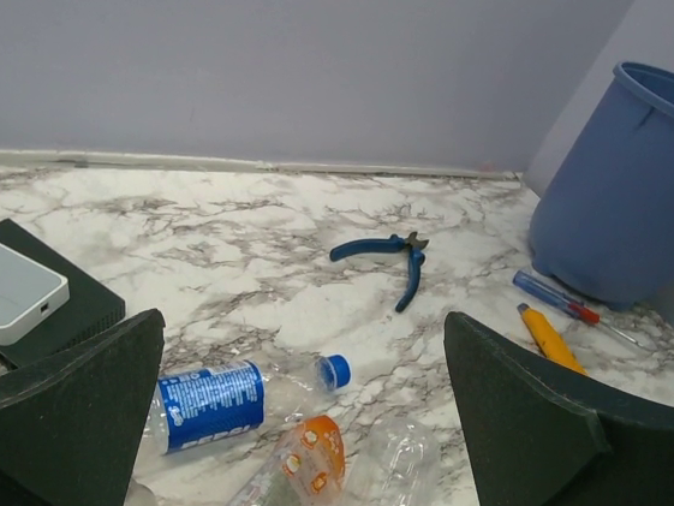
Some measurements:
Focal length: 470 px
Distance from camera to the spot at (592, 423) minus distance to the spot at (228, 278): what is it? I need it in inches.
-17.7 in
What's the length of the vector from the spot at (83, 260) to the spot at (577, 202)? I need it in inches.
23.9 in
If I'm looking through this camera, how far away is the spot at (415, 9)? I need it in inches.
25.7 in
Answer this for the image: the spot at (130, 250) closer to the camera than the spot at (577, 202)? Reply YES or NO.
YES
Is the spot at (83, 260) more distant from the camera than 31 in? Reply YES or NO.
NO
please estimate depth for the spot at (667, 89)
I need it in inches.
26.5 in
